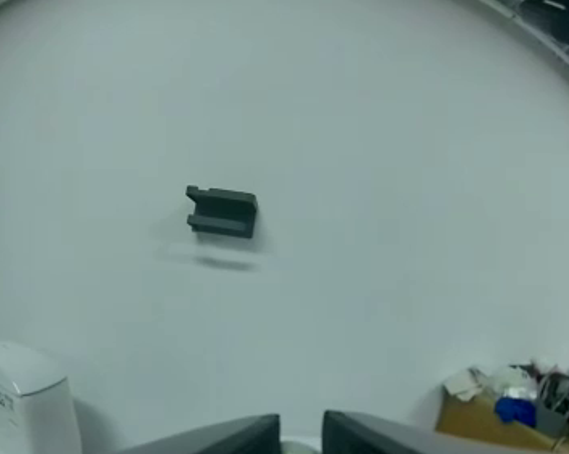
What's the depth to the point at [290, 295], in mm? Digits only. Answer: 644
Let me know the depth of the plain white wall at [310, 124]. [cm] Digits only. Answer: 73.0
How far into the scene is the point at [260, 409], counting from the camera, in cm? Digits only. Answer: 57.6
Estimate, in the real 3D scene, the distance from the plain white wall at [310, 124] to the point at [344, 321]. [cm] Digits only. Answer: 58.5
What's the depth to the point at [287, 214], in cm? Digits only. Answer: 68.4
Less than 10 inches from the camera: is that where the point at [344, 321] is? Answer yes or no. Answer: no
